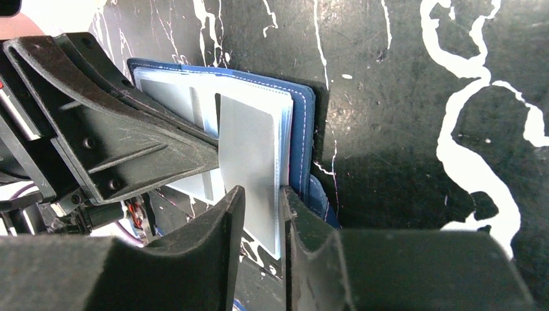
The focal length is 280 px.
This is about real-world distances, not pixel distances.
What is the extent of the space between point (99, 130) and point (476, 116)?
0.184 metres

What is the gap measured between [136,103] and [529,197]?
0.619 feet

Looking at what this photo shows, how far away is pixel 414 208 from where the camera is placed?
10.6cm

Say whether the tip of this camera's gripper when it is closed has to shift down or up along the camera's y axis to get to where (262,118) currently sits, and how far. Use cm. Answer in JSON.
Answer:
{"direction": "up", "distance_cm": 3.7}

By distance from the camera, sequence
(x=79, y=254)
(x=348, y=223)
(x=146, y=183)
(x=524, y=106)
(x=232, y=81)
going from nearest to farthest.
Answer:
(x=79, y=254) < (x=524, y=106) < (x=348, y=223) < (x=232, y=81) < (x=146, y=183)

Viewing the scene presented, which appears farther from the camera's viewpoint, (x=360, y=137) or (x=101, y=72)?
(x=101, y=72)

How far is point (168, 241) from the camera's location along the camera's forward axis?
0.243 ft

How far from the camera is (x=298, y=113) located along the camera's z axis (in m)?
0.130

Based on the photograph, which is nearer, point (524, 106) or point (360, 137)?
point (524, 106)

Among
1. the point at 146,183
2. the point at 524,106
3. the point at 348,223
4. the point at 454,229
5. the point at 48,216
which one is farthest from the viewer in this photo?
the point at 48,216

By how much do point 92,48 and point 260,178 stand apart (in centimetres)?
13.5

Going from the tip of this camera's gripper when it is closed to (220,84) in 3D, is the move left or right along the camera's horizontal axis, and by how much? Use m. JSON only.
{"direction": "left", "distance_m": 0.023}

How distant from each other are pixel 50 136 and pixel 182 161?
72mm

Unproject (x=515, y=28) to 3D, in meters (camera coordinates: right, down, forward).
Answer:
(0.062, -0.033, 0.072)

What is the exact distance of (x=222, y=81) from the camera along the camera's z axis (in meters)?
0.158

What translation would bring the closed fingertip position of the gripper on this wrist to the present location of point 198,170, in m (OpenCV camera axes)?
(-0.040, -0.010, 0.025)

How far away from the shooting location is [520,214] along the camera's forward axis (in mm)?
82

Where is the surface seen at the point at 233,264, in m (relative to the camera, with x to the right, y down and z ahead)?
(-0.017, 0.042, 0.112)

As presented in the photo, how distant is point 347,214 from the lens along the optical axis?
131mm

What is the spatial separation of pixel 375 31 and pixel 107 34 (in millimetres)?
306

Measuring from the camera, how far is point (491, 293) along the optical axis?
0.097 feet

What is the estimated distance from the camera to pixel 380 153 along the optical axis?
110 millimetres

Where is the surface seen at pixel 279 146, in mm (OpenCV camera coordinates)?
(2, -6, 136)

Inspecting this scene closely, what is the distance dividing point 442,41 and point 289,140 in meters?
0.073

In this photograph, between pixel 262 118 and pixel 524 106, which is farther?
pixel 262 118

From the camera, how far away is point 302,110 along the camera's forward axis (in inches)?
5.01

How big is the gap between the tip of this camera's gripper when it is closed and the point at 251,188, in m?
0.013
